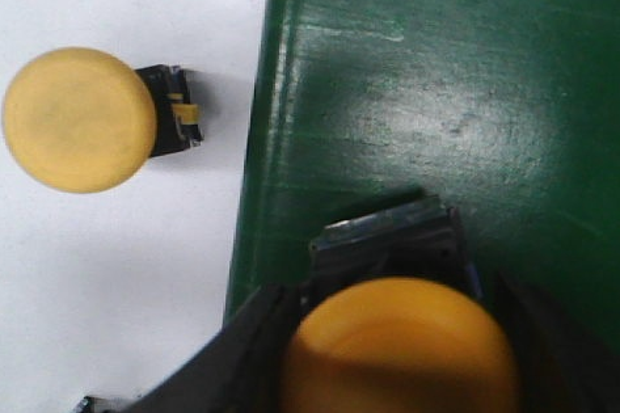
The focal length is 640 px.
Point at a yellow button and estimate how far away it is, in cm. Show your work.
Position in the image: (80, 119)
Edges: (79, 47), (79, 192)
Size in pixels = 192 − 47 = 145 px
Physical size ≈ 3.8 cm
Distance = focal length × physical size / size in pixels = 640 × 3.8 / 145 = 16.8 cm
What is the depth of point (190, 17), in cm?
24.0
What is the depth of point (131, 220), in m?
0.246
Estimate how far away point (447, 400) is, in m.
0.100
